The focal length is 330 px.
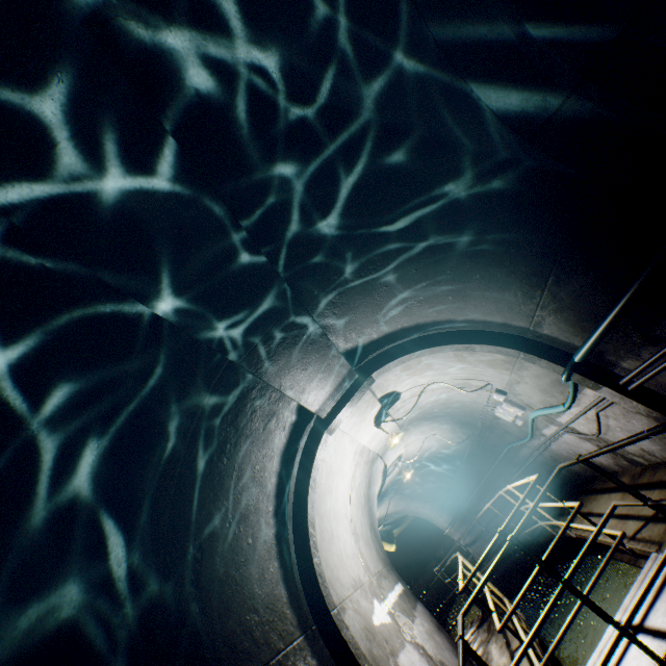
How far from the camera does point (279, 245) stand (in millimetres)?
2717

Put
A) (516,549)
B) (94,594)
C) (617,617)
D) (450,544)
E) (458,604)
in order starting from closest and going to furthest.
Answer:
(94,594) < (617,617) < (516,549) < (458,604) < (450,544)

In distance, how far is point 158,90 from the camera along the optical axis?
167cm

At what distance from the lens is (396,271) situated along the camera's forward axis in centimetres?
354

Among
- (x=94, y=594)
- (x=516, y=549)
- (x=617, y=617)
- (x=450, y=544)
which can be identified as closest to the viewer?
(x=94, y=594)

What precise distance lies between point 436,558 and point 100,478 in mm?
24944

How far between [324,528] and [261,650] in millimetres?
2475

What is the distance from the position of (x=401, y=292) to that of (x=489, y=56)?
220 cm

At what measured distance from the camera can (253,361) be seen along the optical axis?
10.1 ft

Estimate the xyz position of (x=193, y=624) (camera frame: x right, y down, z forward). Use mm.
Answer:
(-1024, 2135, 2436)

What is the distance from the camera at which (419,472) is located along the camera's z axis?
1197 cm

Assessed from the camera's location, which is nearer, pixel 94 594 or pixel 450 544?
pixel 94 594

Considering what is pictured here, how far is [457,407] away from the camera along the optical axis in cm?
848

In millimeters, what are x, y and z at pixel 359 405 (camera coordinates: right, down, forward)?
(445, 1211, 5578)

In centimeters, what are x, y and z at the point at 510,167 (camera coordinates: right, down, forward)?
(128, -120, 240)

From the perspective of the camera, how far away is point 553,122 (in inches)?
85.2

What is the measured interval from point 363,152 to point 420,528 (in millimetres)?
25289

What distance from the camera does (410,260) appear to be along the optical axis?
135 inches

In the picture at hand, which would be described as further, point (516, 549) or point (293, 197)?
point (516, 549)

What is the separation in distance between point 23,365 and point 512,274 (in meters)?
3.93

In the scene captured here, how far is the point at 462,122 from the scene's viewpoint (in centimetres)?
232

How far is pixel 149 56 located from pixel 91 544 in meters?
2.66

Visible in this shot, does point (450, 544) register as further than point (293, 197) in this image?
Yes
